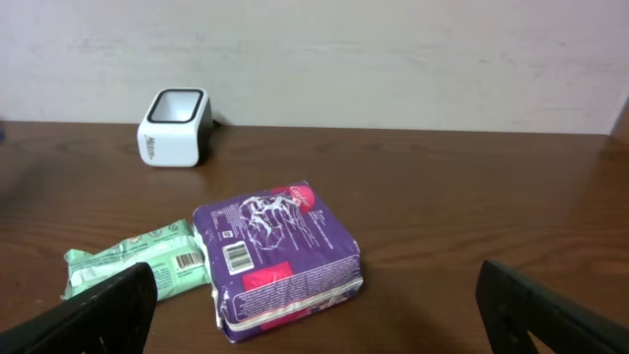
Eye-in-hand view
how wide the purple pack is? about 11.4 centimetres
How far is the green packet at (x=164, y=247) located from the purple pack at (x=282, y=252)? about 11.7 centimetres
Figure out whether the purple pack or the green packet is nearer the camera. the purple pack
